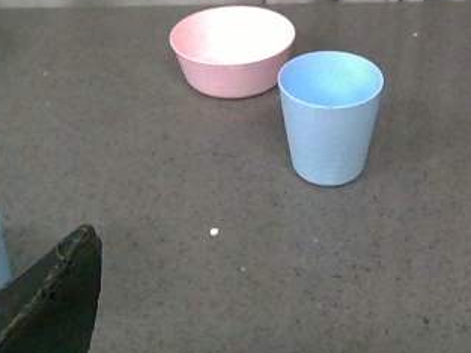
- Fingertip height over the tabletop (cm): 22.7
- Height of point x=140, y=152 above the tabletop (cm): 0.0
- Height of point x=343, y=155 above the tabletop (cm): 3.1
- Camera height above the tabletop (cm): 30.1
